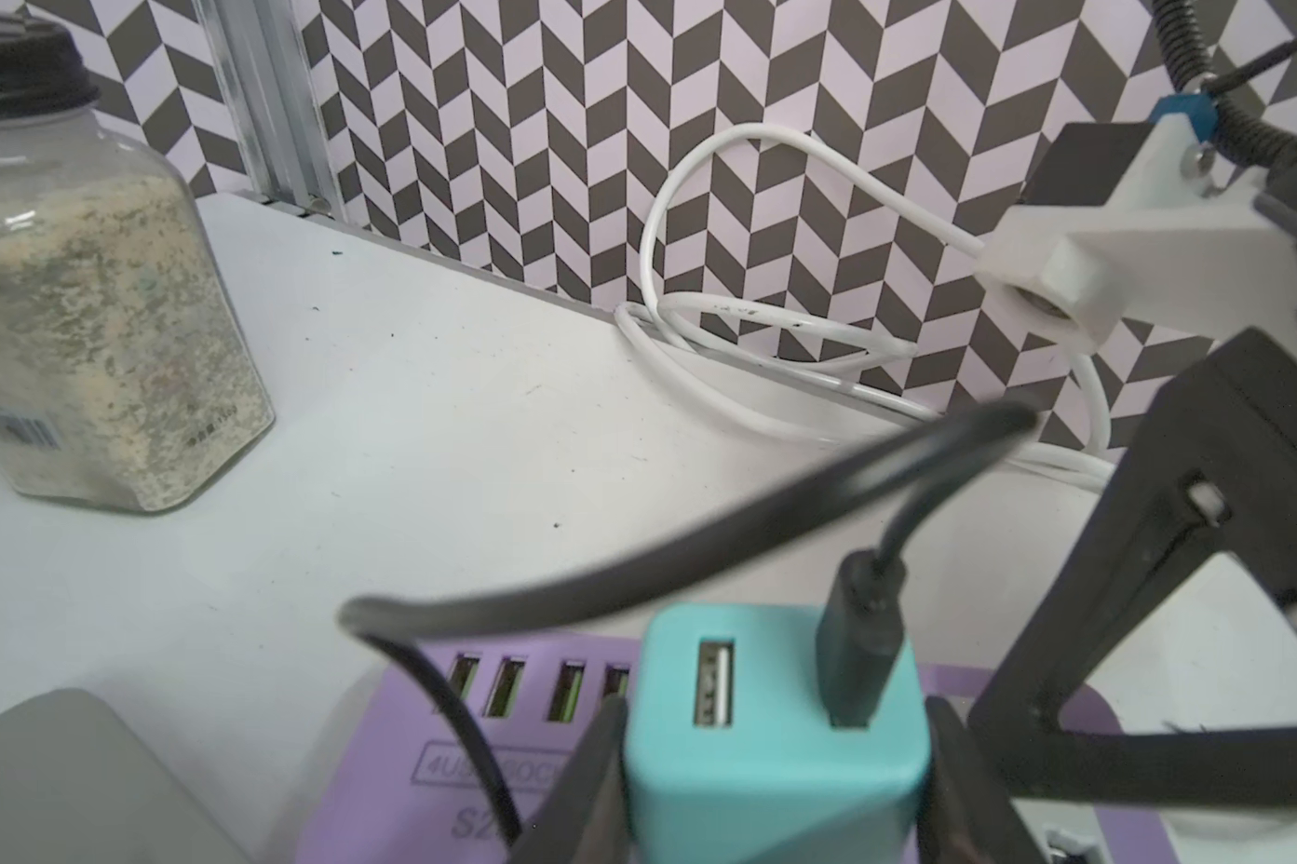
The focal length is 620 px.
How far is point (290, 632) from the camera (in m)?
0.17
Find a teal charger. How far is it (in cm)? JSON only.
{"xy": [763, 793], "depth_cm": 7.7}
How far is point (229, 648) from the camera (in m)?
0.16
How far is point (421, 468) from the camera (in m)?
0.22
